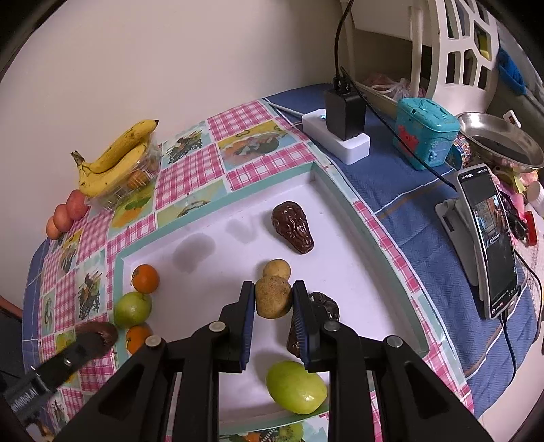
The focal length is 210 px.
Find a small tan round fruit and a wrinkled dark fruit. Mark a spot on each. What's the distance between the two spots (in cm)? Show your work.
Small tan round fruit: pixel (278, 267), depth ≈ 18.5 cm
Wrinkled dark fruit: pixel (289, 223), depth ≈ 20.0 cm
Gap in the image plane ≈ 4.2 cm
Depth gap = 20.0 − 18.5 = 1.5 cm
Total distance = √(gap in the image plane² + depth gap²) = √(4.2² + 1.5²) = 4.5 cm
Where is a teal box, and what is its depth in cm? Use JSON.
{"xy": [424, 124], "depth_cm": 17.9}
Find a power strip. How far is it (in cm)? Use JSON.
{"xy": [350, 151], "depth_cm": 24.9}
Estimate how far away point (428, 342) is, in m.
0.11
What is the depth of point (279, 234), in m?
0.23
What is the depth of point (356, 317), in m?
0.17
